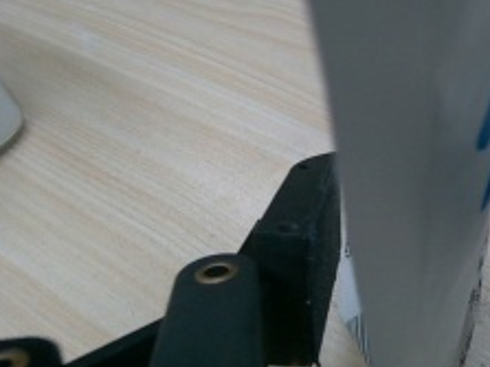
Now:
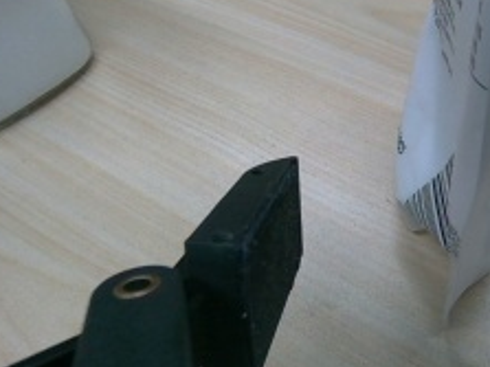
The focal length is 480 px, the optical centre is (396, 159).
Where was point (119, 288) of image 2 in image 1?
on the gripper
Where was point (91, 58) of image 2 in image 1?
[21, 128]
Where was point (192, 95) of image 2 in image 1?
[129, 174]
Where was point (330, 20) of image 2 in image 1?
[288, 87]
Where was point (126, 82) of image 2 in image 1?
[58, 157]
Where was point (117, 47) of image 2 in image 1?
[53, 115]
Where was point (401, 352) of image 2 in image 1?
out of view
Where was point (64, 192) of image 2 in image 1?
out of view
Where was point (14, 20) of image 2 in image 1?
out of view
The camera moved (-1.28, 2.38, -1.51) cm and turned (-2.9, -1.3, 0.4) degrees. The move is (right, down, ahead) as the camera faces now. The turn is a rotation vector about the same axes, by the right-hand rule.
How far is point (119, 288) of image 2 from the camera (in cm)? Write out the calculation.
Match in image 1: it moves with the camera, so can't triangulate
Estimated depth ≈ 6.4 cm
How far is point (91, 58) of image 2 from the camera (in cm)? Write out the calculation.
Match in image 1: (21, 128)
Lens distortion: small
Corrected for the turn = (21, 128) rotated by (2.9, 1.3, -0.4) degrees = (36, 107)
Disparity in x = 36 - 91 = -55 px
Pixels from centre = 36 - 396 = -360 px
Depth = (focal length × move right - pixels from centre × move ahead) / disparity = (480 × (-1.28) - (-360) × (-1.51)) / (-55) = (-614.4 - 543.6) / (-55) = -1158 / (-55) = 21.1 cm
